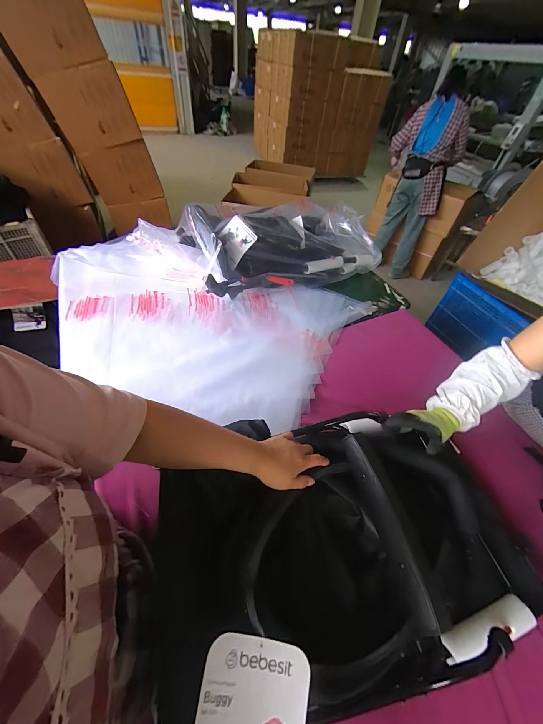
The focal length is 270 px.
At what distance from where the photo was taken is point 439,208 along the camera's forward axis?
183.2 centimetres

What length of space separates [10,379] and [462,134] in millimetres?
2245

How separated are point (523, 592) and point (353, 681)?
36.8cm

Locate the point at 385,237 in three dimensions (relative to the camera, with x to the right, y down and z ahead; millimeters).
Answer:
(947, -1033, 2267)

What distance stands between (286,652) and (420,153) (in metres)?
2.233

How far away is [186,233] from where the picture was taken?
39.87 inches

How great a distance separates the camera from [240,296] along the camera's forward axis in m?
1.027

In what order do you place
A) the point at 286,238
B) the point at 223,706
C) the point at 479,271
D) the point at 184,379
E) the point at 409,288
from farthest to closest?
1. the point at 409,288
2. the point at 479,271
3. the point at 286,238
4. the point at 184,379
5. the point at 223,706

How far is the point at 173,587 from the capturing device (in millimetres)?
397

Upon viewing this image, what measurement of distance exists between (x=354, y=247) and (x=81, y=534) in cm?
117.4

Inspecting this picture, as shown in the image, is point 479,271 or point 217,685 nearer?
point 217,685

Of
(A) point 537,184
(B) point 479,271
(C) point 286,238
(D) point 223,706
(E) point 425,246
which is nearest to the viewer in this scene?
(D) point 223,706

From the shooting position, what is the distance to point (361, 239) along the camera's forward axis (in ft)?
3.548

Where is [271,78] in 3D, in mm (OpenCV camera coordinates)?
(1, -1382, 1332)

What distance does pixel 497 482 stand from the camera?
2.328 ft

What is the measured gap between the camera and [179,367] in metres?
0.792

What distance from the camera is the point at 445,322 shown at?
1766mm

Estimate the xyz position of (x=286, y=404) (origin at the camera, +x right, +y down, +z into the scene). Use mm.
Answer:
(41, 119, 764)

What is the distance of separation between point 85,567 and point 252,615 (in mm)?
252

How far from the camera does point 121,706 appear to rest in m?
0.301

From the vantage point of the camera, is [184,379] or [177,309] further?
[177,309]

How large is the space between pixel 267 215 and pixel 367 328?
0.560 m

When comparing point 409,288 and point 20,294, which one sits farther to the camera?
point 409,288
